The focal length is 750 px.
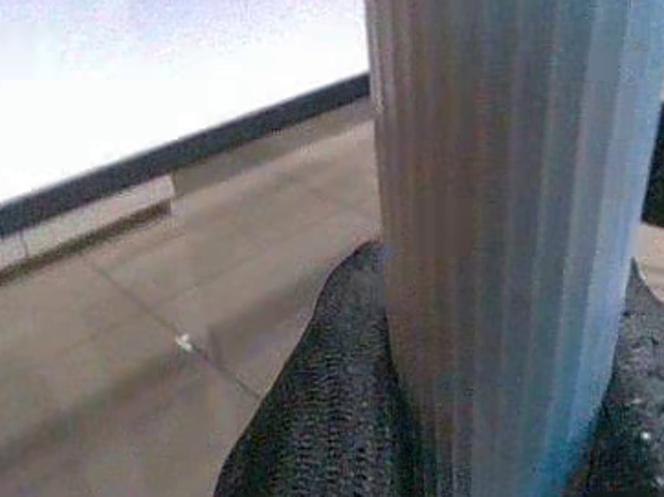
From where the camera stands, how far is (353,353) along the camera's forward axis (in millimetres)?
74

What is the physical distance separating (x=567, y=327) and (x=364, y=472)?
0.02m

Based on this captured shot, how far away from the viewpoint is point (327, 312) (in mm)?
82

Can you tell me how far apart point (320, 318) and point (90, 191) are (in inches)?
15.87

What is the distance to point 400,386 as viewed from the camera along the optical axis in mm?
73

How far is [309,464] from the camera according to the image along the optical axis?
6.3 cm

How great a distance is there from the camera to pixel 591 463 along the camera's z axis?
0.07 meters

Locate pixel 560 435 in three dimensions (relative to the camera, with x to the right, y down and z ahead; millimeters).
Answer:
(20, 17, 65)

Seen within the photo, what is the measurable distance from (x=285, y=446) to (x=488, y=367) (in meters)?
0.02

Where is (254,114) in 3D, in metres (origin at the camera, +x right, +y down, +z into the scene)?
(-0.050, -0.088, 0.498)

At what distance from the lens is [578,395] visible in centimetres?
6.3

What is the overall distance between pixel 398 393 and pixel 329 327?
0.035 ft

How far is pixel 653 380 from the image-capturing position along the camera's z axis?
0.227 feet

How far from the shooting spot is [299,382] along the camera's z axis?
0.07 m

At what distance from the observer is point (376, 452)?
65 millimetres

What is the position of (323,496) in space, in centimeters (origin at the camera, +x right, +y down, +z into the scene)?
(-0.1, 2.0, 6.0)
